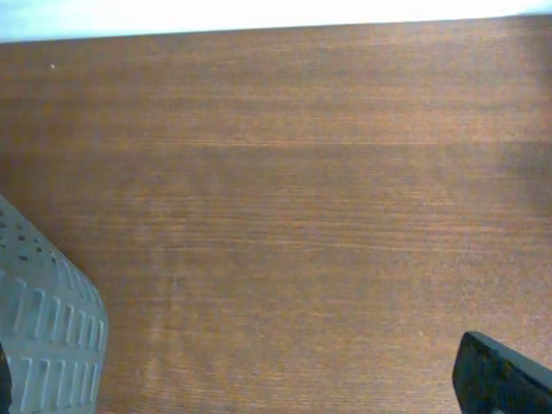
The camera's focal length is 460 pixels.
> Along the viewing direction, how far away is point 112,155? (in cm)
~45.5 cm
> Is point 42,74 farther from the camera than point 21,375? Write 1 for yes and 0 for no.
1
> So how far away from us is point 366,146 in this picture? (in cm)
~44.8 cm
